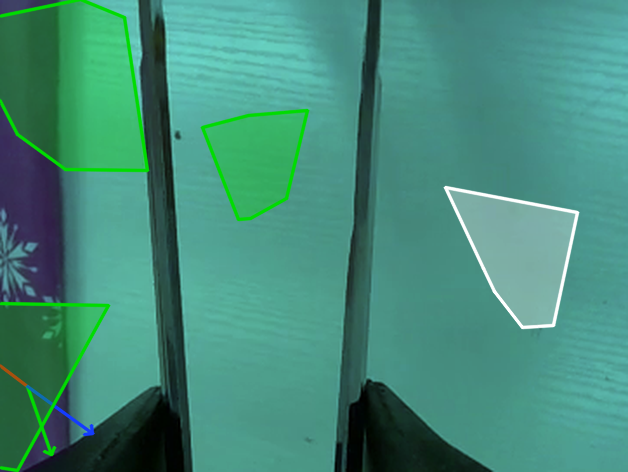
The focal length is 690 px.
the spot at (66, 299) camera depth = 30.3 cm
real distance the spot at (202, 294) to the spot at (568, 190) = 14.7 cm
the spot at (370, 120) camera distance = 25.1 cm
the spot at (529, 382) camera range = 25.4 cm
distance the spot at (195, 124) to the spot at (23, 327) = 12.2 cm
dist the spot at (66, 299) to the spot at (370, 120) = 15.7 cm
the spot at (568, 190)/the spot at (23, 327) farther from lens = The spot at (23, 327)
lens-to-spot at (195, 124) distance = 27.3 cm
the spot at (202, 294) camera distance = 28.5 cm
